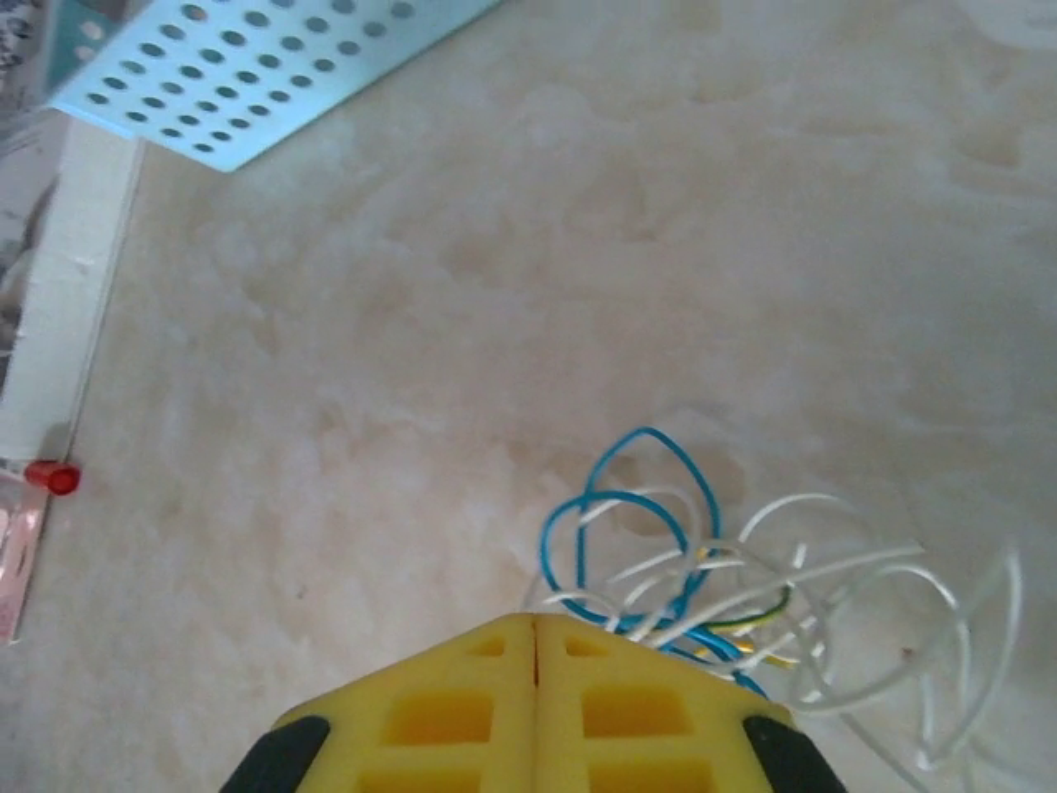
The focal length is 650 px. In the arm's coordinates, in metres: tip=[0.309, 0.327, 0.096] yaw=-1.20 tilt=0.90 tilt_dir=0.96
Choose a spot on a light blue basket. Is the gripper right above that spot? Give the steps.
Light blue basket: pixel (207, 78)
Spot straight below the gripper: (715, 618)
Offset right in the image ≈ -0.180 m
Offset up in the image ≈ 0.210 m
Image right, in the arm's axes = (cos(yaw), sin(yaw)) = (cos(-1.20), sin(-1.20)) = (0.362, -0.932)
Image up, in the arm's axes = (-sin(yaw), cos(yaw)) = (0.932, 0.362)
Move = offset right · image right + offset up · image up = -0.180 · (0.362, -0.932) + 0.210 · (0.932, 0.362) = (0.131, 0.244) m
Target = tip + move = (0.309, 0.327) + (0.131, 0.244) = (0.440, 0.571) m
Distance to move = √(0.131² + 0.244²) = 0.277 m
Lined up (within 0.02 m)? 0.277 ≥ 0.02, so no
